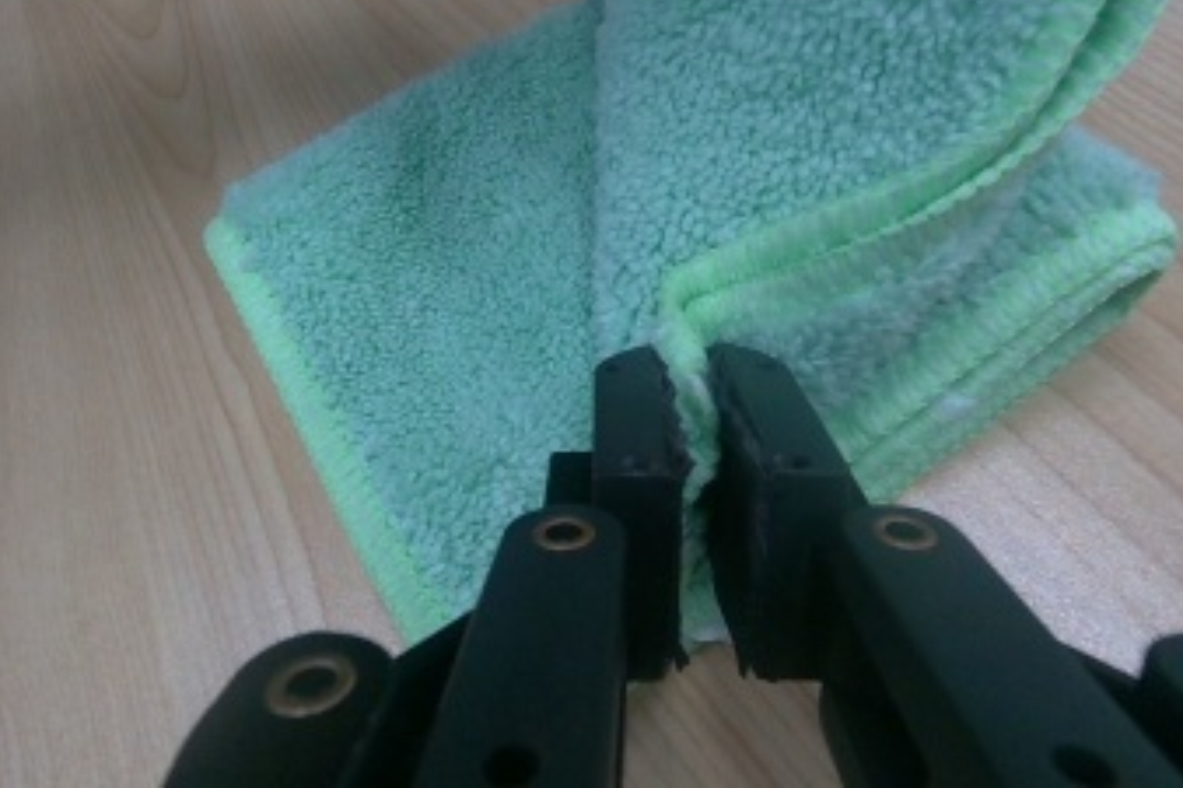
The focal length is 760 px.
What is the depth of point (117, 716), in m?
0.124
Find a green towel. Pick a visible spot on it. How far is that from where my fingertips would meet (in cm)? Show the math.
Where the fingertips would meet: at (678, 411), depth ~ 11.2 cm
Green towel: at (757, 159), depth ~ 10.0 cm
Forward = object depth - fingertip depth = 10.0 - 11.2 = -1.2 cm
Right of the fingertips ~ 1.0 cm
Down from the fingertips ~ -3.4 cm
Distance = sqrt(forward**2 + right**2 + down**2) = sqrt((-1.2)**2 + 1.0**2 + (-3.4)**2) = 3.7 cm
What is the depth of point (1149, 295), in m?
0.116
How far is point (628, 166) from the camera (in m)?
0.112
